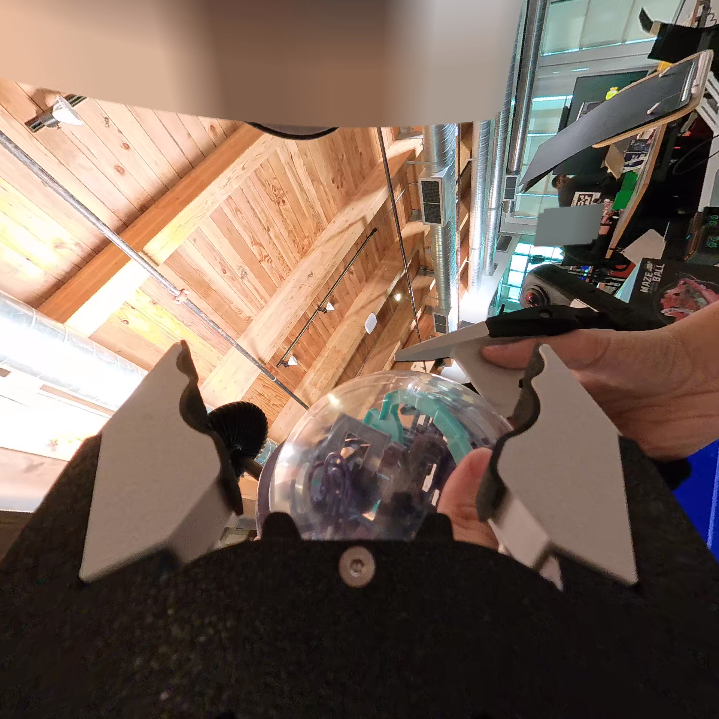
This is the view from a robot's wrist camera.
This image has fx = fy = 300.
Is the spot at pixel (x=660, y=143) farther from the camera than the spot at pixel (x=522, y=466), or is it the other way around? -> spot at pixel (x=660, y=143)
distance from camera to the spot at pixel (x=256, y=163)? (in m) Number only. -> 2.18
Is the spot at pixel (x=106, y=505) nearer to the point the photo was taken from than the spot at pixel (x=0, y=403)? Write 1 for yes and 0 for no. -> 1
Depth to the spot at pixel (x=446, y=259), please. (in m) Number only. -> 4.90
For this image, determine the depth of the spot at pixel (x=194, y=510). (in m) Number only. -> 0.06
